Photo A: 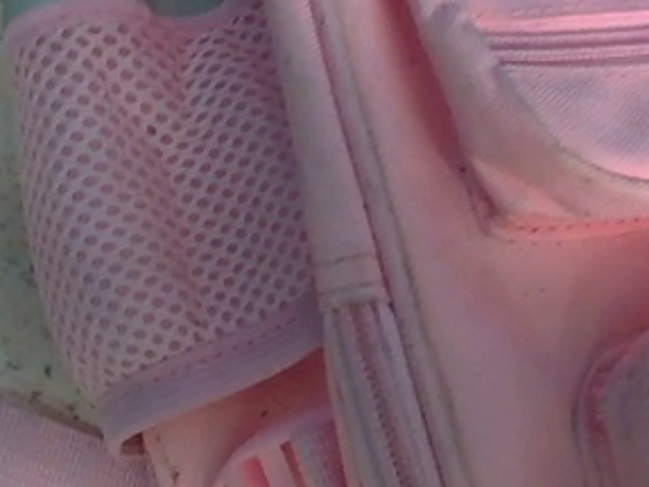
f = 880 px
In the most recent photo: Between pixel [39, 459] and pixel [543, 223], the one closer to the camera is pixel [543, 223].
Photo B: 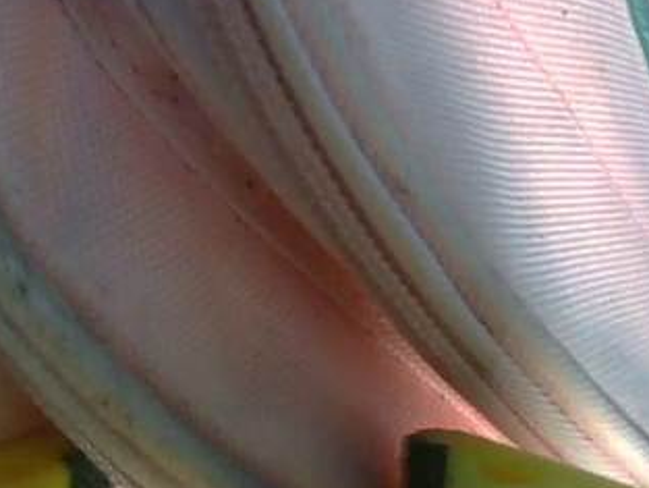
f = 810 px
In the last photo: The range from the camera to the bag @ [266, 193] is 85mm.
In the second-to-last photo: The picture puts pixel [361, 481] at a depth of 146mm.
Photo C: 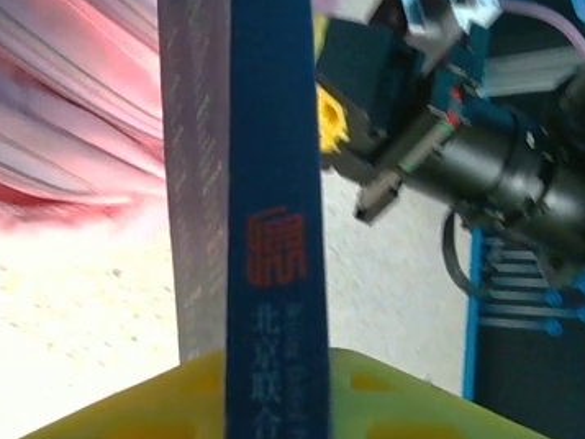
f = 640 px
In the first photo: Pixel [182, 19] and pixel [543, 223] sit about 84mm from each other.
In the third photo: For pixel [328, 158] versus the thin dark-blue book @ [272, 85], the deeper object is pixel [328, 158].
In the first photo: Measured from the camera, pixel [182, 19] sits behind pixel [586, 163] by 32mm.
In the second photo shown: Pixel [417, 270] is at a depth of 90mm.
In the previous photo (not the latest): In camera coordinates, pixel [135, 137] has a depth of 81mm.
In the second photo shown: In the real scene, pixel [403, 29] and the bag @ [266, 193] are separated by 22mm, point to point.
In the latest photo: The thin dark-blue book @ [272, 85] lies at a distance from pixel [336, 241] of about 483mm.
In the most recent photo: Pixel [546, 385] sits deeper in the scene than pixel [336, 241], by 275mm.
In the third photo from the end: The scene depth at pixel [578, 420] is 150mm.
